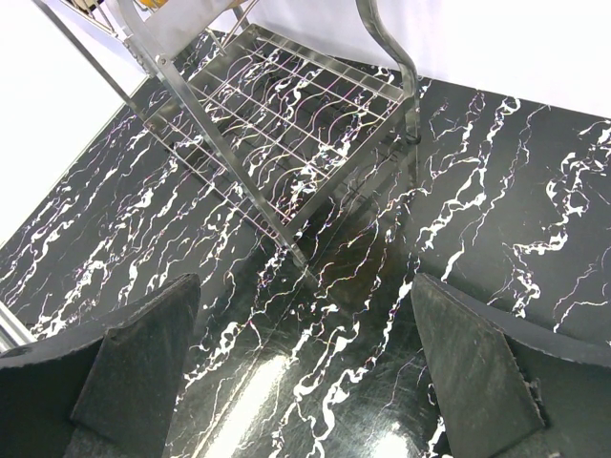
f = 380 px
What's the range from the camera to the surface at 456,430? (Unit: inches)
approx. 4.2 in

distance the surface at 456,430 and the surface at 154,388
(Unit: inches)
approx. 3.4 in

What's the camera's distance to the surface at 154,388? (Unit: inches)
approx. 4.1 in

